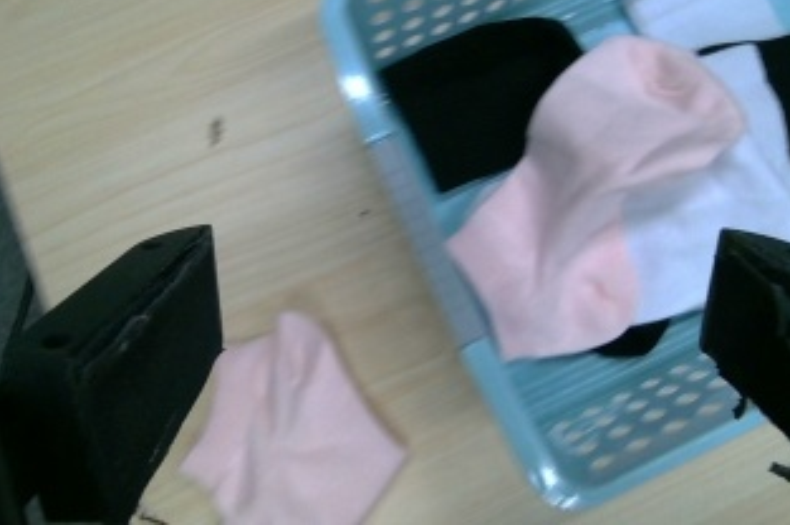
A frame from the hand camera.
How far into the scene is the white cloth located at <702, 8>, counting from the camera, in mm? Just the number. 289
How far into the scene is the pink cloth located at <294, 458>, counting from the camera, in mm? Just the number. 265
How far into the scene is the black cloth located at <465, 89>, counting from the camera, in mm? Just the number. 281
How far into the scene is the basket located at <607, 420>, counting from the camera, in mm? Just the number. 231
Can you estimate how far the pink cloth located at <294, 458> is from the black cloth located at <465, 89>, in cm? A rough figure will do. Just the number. 20
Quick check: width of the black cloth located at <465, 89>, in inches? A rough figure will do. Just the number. 4
